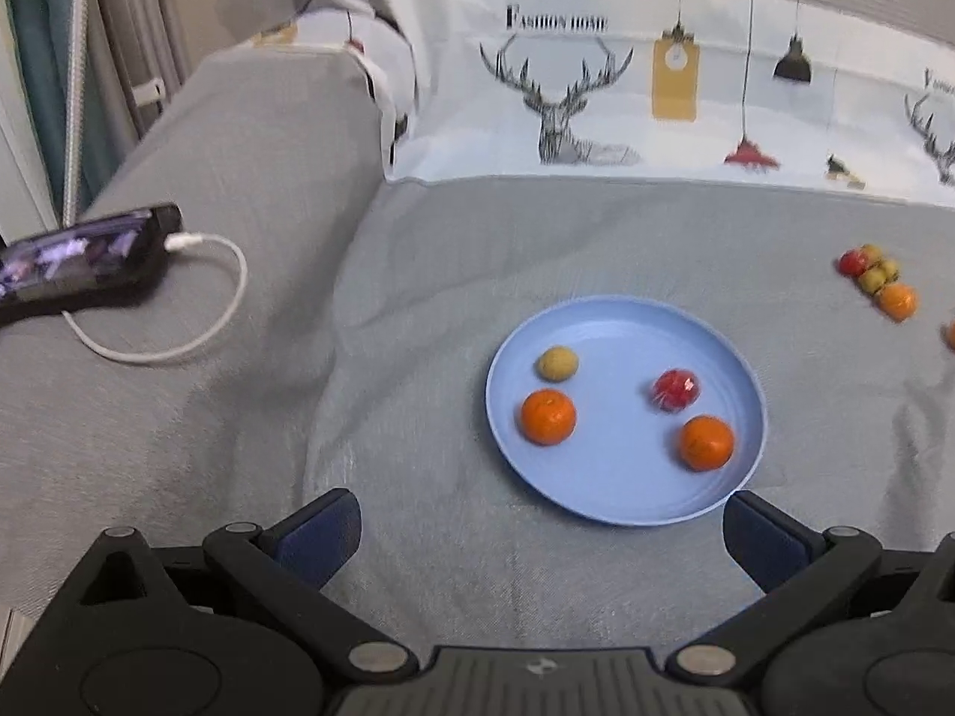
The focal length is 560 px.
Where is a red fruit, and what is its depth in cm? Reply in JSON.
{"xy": [675, 391], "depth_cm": 38.6}
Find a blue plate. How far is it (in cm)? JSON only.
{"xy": [608, 497], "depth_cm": 34.9}
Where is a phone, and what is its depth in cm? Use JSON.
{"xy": [75, 269], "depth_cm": 22.5}
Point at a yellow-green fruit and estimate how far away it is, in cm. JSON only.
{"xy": [557, 362], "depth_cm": 40.3}
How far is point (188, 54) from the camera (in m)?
0.757
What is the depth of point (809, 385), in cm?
42.1
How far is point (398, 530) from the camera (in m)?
0.327
